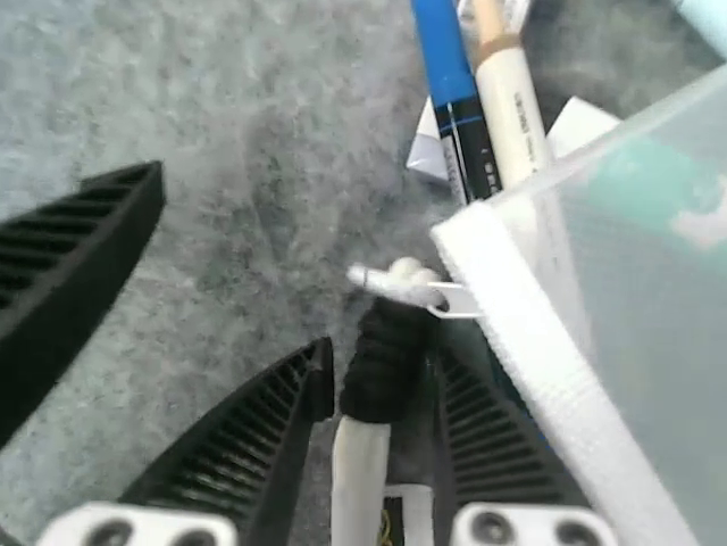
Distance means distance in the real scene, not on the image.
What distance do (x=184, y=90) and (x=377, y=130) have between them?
0.063 meters

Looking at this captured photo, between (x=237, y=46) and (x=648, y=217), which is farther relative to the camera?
(x=237, y=46)

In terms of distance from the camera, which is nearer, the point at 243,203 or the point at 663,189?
the point at 663,189

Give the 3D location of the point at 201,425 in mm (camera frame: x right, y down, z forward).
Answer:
(-33, 29, 98)

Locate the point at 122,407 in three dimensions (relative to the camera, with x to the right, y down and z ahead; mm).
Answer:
(-81, 43, 164)

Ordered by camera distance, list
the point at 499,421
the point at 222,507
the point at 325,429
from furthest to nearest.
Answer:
the point at 325,429, the point at 499,421, the point at 222,507

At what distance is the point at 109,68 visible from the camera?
167mm

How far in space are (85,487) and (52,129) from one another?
118mm

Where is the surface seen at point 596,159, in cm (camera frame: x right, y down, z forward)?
(5.3, -2.7, 12.2)

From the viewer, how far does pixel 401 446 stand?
0.153 metres

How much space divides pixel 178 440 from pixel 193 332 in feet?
0.231

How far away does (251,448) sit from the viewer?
0.312ft

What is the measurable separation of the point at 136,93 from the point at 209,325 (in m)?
0.078

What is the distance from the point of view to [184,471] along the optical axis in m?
0.088

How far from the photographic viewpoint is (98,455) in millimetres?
166

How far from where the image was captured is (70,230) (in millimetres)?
108

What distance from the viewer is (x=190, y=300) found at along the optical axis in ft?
0.526

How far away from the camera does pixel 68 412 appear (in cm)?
16.8

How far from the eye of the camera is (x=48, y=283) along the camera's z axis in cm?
9.8

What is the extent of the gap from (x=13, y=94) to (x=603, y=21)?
189 mm

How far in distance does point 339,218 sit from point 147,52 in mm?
83

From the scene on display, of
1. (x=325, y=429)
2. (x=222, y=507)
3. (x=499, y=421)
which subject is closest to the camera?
(x=222, y=507)

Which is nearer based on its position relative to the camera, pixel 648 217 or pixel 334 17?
pixel 648 217
